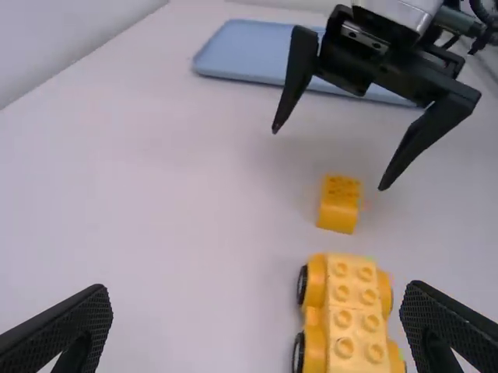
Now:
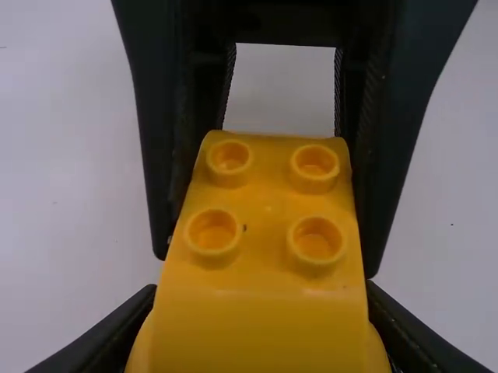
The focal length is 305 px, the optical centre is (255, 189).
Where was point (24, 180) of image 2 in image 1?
[186, 246]
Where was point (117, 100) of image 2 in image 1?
[231, 198]
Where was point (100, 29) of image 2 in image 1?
[210, 137]
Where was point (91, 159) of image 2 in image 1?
[222, 238]
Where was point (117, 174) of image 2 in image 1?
[239, 250]
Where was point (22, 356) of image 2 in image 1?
[208, 344]
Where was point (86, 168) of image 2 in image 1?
[220, 243]
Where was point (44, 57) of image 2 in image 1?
[178, 157]
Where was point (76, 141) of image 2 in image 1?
[211, 224]
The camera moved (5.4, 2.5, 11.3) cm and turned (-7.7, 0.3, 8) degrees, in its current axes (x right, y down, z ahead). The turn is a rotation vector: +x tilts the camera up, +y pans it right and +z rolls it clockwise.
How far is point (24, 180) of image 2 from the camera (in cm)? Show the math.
In image 1: (186, 246)
Lens distortion: small
Without the rotation = (186, 246) rotated by (7.7, -0.3, -8) degrees = (191, 213)
Disparity in x = 191 - 24 = 167 px
Pixels from centre = 191 - 255 = -64 px
Depth = (focal length * move right - pixels from centre * move ahead) / disparity = (305 * 5.4 - (-64) * 11.3) / 167 = (1647 - (-723.2)) / 167 = 2370.2 / 167 = 14.2 cm
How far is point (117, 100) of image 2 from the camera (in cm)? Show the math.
In image 1: (231, 198)
Lens distortion: small
Without the rotation = (231, 198) rotated by (7.7, -0.3, -8) degrees = (228, 160)
Disparity in x = 228 - 117 = 111 px
Pixels from centre = 228 - 255 = -27 px
Depth = (focal length * move right - pixels from centre * move ahead) / disparity = (305 * 5.4 - (-27) * 11.3) / 111 = (1647 - (-305.1)) / 111 = 1952.1 / 111 = 17.6 cm
